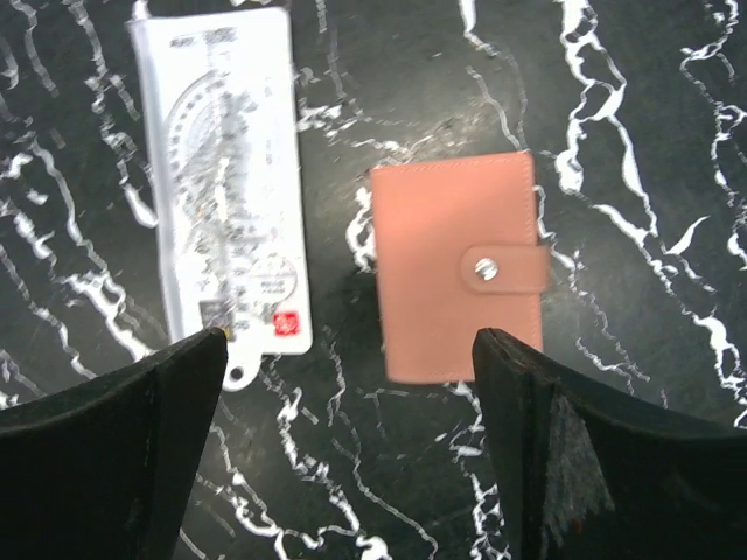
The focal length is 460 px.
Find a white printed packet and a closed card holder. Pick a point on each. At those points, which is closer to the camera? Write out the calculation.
White printed packet: at (223, 188), depth ≈ 24.1 cm
Closed card holder: at (455, 266), depth ≈ 21.3 cm
Compare the depths: 21.3 < 24.1
Closer: closed card holder
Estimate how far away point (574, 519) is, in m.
0.073
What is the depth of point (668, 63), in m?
0.208
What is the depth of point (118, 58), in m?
0.239
